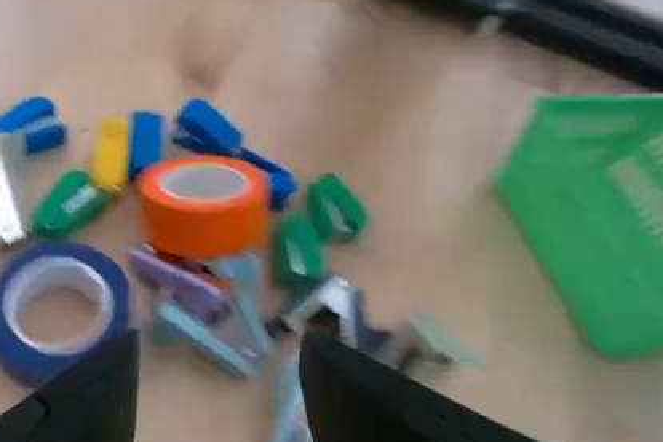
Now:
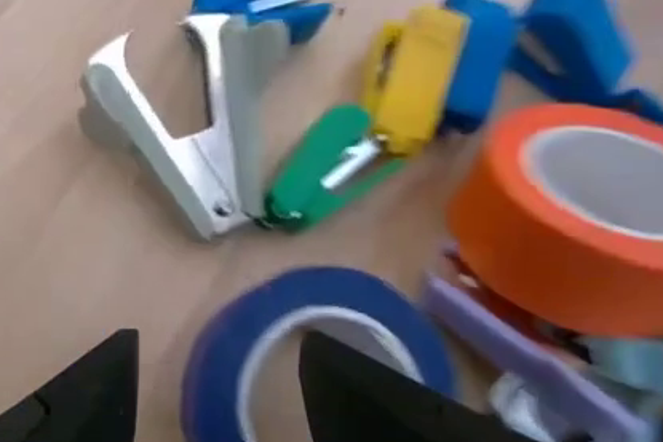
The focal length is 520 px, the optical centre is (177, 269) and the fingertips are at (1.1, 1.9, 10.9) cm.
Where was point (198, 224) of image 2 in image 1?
out of view
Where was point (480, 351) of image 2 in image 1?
[153, 279]
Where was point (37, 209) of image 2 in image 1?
out of view
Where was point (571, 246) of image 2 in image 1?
[182, 214]
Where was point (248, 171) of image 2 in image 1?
[21, 208]
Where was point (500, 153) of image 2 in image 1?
[148, 180]
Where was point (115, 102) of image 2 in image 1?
out of view
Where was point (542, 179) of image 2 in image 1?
[170, 188]
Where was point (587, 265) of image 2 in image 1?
[191, 221]
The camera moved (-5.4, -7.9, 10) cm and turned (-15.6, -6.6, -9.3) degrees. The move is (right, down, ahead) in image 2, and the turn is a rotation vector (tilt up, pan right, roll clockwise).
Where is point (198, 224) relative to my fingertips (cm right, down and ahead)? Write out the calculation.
Match in image 1: out of view, so can't triangulate
Depth by eye ≈ 13.2 cm
Right of the camera = (x - centre x) * depth / focal length = (198 - 177) * 13.2 / 520 = 0.5 cm
Down from the camera = (y - centre y) * depth / focal length = (224 - 269) * 13.2 / 520 = -1.1 cm
Offset = (right, down, depth) - fingertips = (0.5, -1.1, 13.2) - (1.1, 1.9, 10.9) = (-0.6, -3.0, 2.3) cm
Would the fingertips close on that exact spot? no
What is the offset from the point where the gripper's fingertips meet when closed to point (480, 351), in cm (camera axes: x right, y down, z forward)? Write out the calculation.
Match in image 1: (153, 279)
Lens distortion: small
With the camera's turn undone = (153, 279) rotated by (15.6, 6.6, 9.3) degrees = (224, 136)
Shift in x = 224 - 480 = -256 px
Pixels from centre = 224 - 177 = 47 px
Depth = (focal length * move right - pixels from centre * move ahead) / shift = (520 * (-5.4) - 47 * 10) / (-256) = (-2808 - 470) / (-256) = -3278 / (-256) = 12.8 cm
Right of the camera = (x - centre x) * depth / focal length = (480 - 177) * 12.8 / 520 = 7.5 cm
Down from the camera = (y - centre y) * depth / focal length = (351 - 269) * 12.8 / 520 = 2.0 cm
Offset = (right, down, depth) - fingertips = (7.5, 2.0, 12.8) - (1.1, 1.9, 10.9) = (6.4, 0.1, 1.9) cm
Would the fingertips close on that exact spot? no
